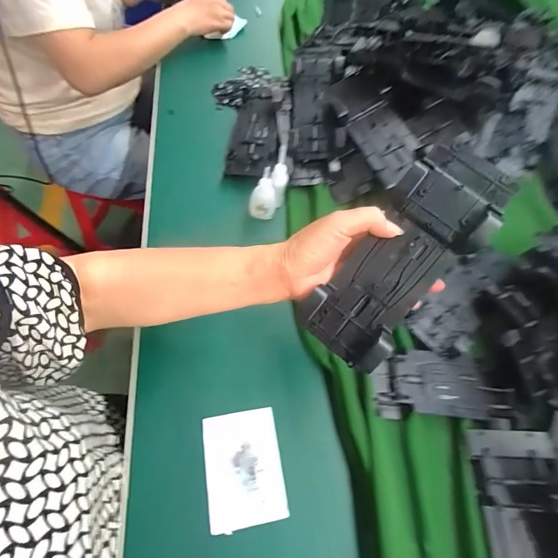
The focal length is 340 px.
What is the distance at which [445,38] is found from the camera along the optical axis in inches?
17.75

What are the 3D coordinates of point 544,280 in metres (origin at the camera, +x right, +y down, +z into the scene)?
(0.312, 0.002, 0.399)

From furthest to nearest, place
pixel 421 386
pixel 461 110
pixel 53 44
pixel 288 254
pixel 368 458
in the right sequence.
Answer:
pixel 53 44 → pixel 461 110 → pixel 421 386 → pixel 368 458 → pixel 288 254

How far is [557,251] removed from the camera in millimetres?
421

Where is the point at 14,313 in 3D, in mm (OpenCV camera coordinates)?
(-187, 24, 240)

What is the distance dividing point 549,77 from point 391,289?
569 millimetres

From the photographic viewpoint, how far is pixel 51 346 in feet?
0.893

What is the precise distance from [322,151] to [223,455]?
16.07 inches

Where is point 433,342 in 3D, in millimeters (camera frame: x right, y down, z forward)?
(181, 75, 398)

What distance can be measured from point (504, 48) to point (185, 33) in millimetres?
503

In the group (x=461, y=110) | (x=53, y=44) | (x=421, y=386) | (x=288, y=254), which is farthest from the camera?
(x=53, y=44)

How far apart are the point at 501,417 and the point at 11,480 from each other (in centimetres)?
44.8

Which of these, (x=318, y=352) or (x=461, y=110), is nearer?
(x=318, y=352)

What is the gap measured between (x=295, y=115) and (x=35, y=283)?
417mm

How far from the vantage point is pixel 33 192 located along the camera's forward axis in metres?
0.853

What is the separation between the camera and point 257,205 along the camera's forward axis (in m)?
0.461

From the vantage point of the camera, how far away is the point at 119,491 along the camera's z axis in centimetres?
31.2

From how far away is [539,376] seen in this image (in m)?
0.357

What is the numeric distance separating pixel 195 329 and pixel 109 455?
147 mm

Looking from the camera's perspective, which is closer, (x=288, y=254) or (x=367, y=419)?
(x=288, y=254)

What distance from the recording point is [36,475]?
0.697ft

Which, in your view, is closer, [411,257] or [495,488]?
[411,257]

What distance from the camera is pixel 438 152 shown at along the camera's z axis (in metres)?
0.273
